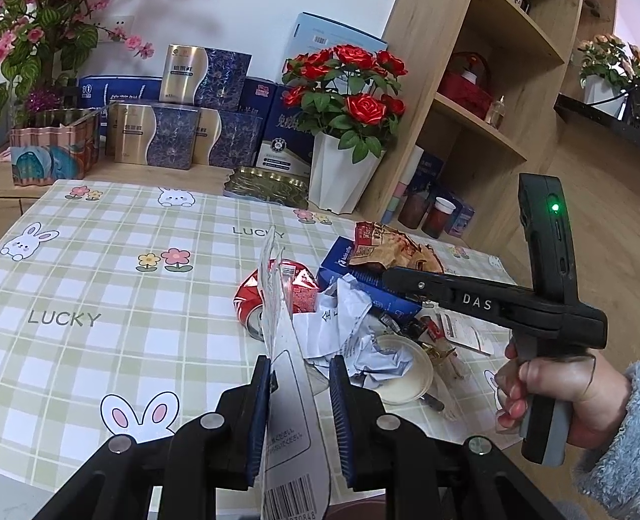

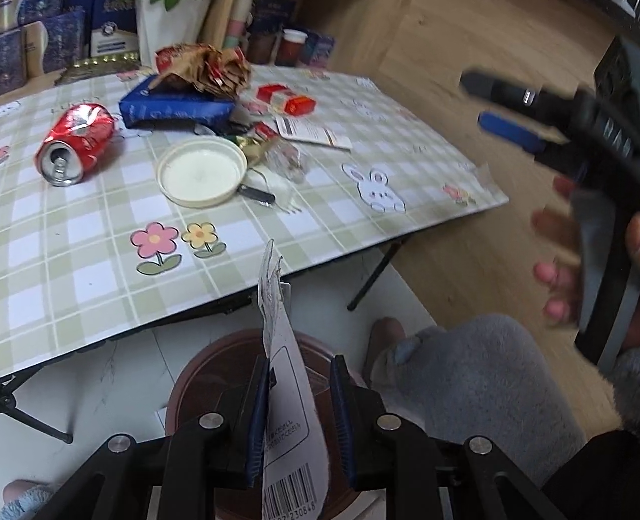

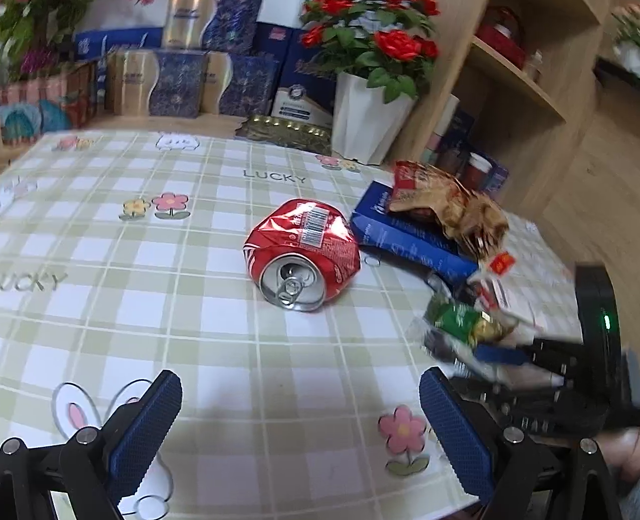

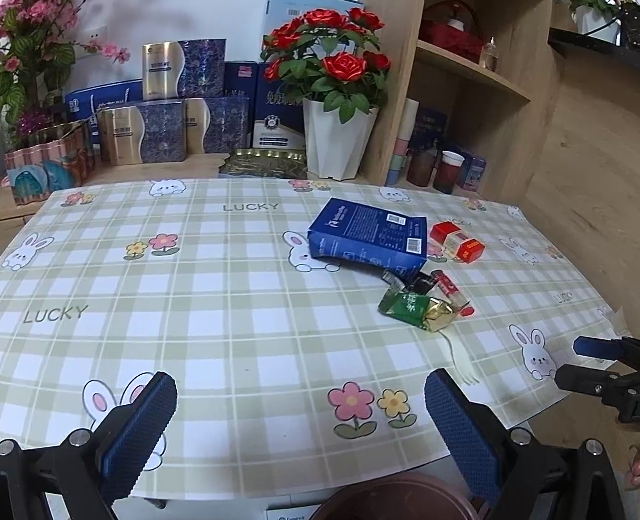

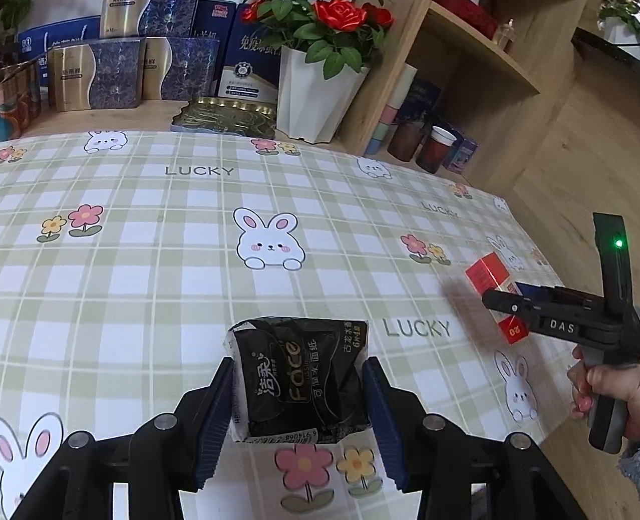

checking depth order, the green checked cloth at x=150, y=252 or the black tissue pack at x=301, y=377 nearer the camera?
The black tissue pack.
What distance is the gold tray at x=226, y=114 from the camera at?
0.604 metres.
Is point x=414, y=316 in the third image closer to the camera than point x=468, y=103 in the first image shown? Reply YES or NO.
YES.
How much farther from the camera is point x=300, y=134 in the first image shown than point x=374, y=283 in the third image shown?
0.547 metres.
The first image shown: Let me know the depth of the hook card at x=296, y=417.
0.093 metres.
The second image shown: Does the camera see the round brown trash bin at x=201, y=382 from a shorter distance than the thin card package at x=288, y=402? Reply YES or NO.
NO.
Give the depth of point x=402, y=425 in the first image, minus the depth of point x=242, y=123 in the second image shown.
-0.330 metres.
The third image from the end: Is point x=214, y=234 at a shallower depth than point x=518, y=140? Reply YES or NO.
YES.
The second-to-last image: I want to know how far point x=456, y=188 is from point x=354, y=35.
0.589 metres.
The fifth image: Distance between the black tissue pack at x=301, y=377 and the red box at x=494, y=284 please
0.238 metres.
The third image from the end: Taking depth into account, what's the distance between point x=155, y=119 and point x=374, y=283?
0.613 metres.
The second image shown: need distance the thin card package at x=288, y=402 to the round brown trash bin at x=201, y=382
0.305 metres.
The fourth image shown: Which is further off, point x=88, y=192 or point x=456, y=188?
Point x=456, y=188.
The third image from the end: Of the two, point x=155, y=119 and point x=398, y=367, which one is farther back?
Point x=155, y=119.
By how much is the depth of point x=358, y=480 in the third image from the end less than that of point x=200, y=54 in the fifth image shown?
0.383 metres.
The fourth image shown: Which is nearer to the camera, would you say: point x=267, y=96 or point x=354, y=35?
Point x=354, y=35.
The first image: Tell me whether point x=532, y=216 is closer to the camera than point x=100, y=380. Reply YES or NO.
YES.
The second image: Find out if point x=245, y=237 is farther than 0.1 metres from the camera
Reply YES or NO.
YES.
